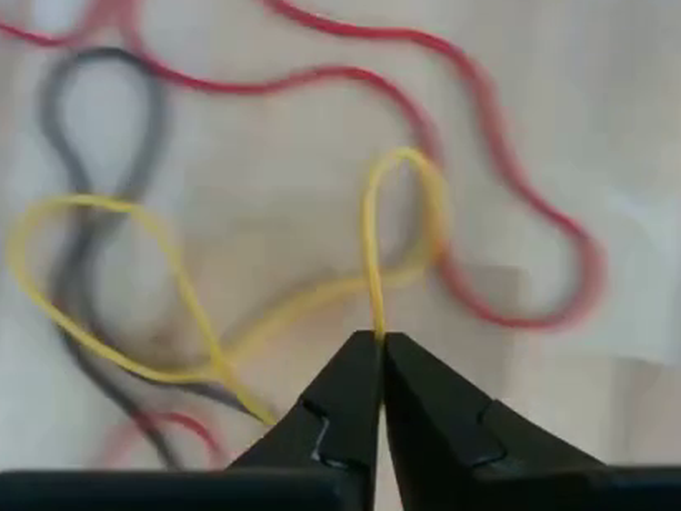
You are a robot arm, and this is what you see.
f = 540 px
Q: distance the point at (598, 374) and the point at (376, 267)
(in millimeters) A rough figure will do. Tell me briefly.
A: About 67 mm, straight-line.
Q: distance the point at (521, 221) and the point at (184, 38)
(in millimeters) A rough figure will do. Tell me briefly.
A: It comes to 98 mm.
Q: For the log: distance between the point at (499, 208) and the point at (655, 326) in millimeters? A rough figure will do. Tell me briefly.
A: Straight line: 54 mm.
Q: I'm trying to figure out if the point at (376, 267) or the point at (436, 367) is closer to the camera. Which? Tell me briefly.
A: The point at (436, 367) is closest.
